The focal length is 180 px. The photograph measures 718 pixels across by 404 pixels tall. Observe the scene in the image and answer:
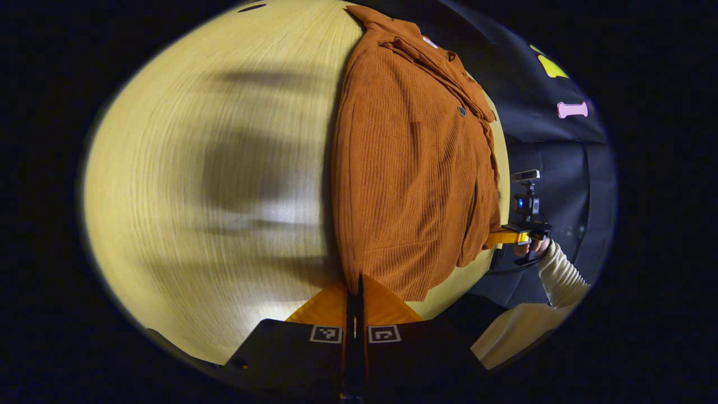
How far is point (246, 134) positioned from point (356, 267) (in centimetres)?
12.2

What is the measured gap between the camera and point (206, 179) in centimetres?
7.5

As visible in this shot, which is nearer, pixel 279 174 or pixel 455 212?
pixel 279 174

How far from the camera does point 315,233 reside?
0.118m

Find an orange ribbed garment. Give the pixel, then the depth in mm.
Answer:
(409, 168), 146 mm

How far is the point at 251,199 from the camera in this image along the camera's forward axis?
0.302ft

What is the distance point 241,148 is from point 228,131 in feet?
0.054

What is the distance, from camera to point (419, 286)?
0.169 metres

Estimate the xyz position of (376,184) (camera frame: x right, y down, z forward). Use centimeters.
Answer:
(1.4, -1.7, 13.3)

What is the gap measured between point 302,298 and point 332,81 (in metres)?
0.192

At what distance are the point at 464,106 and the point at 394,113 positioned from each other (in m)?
0.187

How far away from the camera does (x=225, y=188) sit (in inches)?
3.26

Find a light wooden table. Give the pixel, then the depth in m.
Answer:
(213,179), 0.077 m

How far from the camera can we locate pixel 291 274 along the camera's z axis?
0.362 feet

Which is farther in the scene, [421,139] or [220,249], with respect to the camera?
[421,139]

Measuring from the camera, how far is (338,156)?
0.112 metres

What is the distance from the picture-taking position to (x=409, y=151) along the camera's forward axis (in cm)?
14.6

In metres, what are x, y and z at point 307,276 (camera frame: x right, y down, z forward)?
(-0.036, 0.059, 0.117)

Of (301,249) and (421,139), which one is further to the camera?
(421,139)
